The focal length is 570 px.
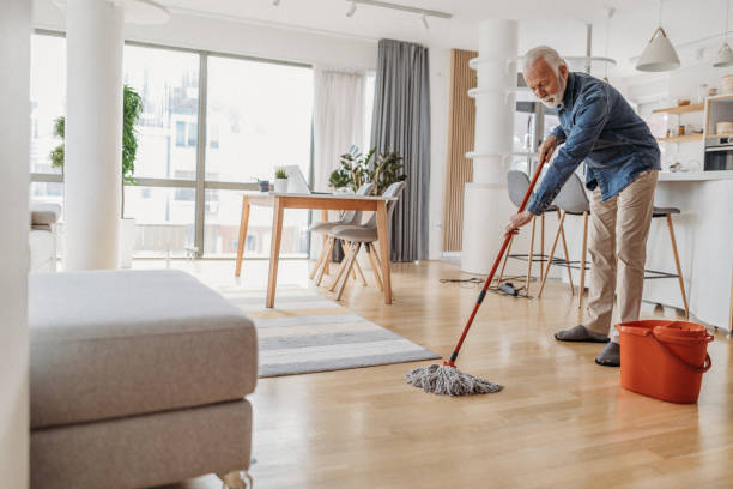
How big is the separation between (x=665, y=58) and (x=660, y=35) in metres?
0.23

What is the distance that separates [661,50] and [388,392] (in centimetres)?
417

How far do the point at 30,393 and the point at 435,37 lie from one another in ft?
21.0

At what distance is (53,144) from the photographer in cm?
564

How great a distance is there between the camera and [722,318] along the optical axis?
3096 mm

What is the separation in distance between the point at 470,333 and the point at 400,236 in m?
3.85

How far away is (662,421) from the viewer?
1.80 m

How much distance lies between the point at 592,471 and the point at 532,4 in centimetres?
511

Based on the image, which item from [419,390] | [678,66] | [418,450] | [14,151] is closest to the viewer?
[14,151]

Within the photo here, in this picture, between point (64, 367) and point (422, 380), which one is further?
point (422, 380)

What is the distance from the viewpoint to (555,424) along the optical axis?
68.2 inches

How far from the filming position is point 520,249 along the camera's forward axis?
5.60 m

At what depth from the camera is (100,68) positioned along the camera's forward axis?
13.2ft

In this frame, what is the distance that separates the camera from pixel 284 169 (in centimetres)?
446

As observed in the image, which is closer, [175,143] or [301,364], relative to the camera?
[301,364]

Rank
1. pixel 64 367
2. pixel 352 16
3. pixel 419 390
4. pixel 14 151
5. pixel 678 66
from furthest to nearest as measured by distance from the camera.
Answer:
pixel 352 16 → pixel 678 66 → pixel 419 390 → pixel 64 367 → pixel 14 151

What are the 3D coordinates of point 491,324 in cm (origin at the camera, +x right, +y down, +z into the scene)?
(70, 44, 319)

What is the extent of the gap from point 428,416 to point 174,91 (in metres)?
5.36

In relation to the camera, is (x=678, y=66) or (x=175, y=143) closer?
(x=678, y=66)

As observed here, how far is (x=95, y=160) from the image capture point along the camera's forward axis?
4.10 m

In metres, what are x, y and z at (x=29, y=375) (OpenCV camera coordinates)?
(-0.56, 0.22, 0.95)

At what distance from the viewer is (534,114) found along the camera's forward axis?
323 inches

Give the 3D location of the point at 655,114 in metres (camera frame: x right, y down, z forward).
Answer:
(4.13, -1.86, 8.20)
